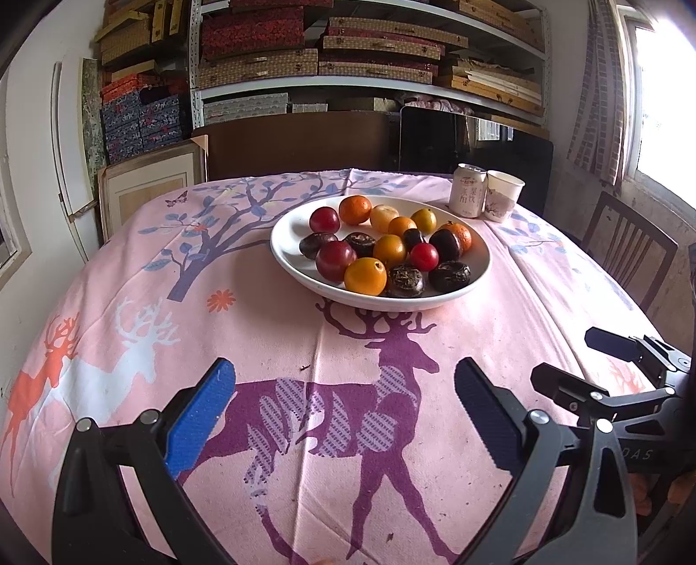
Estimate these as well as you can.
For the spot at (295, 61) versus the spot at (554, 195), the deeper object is the spot at (554, 195).
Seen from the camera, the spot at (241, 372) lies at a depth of 19.0 cm.
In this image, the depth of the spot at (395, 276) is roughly 24.2 cm.
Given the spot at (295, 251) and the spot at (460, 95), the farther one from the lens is the spot at (460, 95).
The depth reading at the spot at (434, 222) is 34.5 cm.
